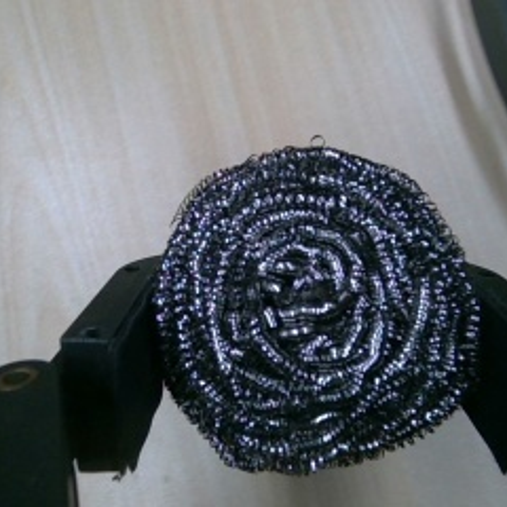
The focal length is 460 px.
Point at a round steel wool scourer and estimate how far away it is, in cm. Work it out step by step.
Position in the image: (317, 305)
Edges: (283, 149), (346, 463)
Apparent size = sqrt((346 - 283)^2 + (463 - 149)^2) = 320 px
Real size ≈ 5.1 cm
Depth = focal length * real size / apparent size = 460 * 5.1 / 320 = 7.3 cm
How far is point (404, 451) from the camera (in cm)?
13.9
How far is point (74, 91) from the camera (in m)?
0.16
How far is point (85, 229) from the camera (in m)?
0.15
